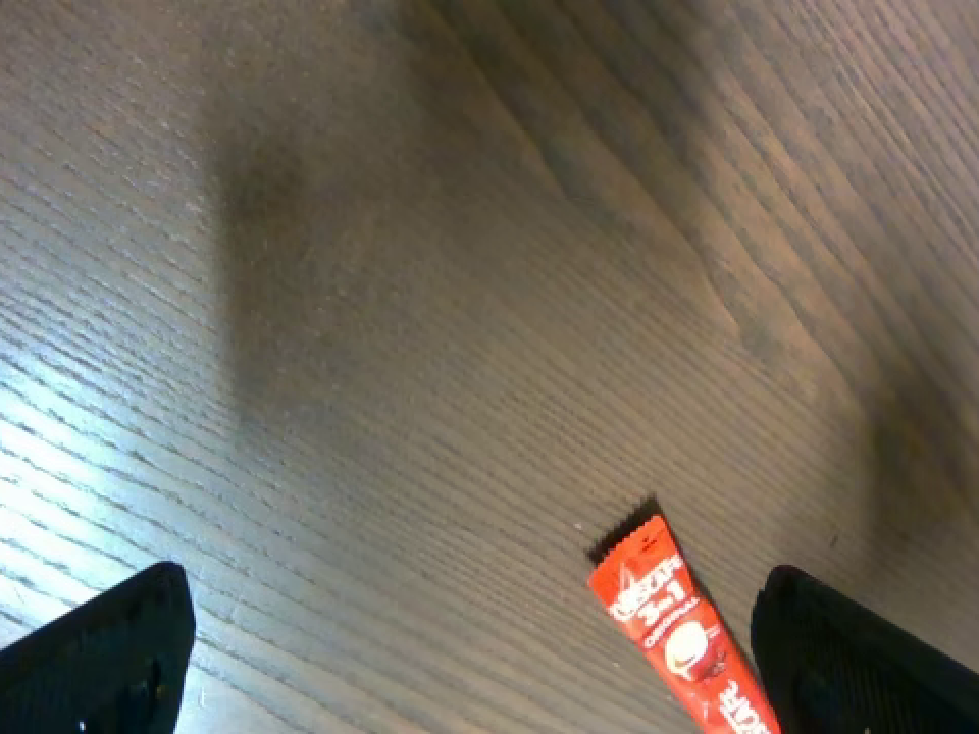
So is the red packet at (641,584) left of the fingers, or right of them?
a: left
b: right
b: right
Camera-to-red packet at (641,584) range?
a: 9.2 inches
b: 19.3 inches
a: 9.2 inches
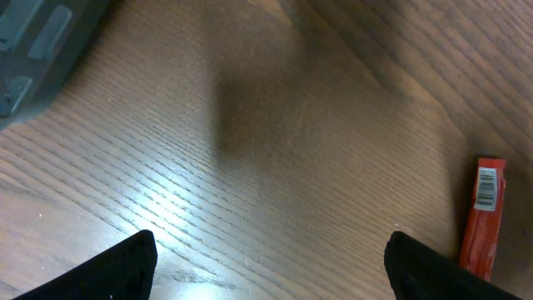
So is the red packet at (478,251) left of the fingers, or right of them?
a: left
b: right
b: right
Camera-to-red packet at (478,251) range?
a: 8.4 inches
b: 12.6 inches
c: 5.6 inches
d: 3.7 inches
a: 8.4 inches
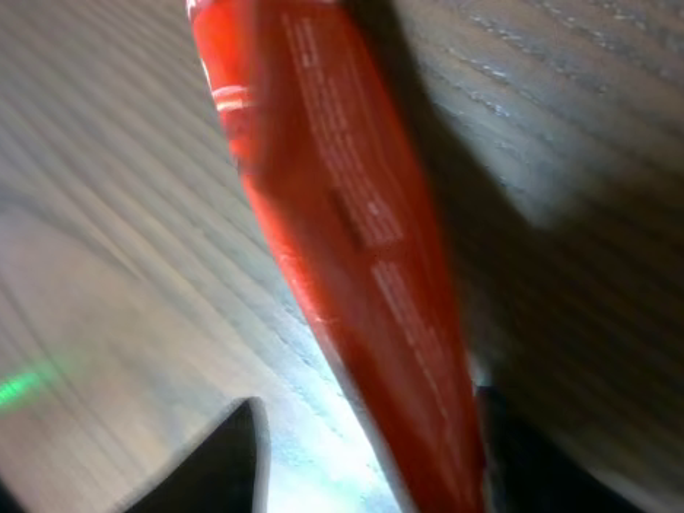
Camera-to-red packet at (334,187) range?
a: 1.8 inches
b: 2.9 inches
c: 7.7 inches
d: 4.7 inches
b: 2.9 inches
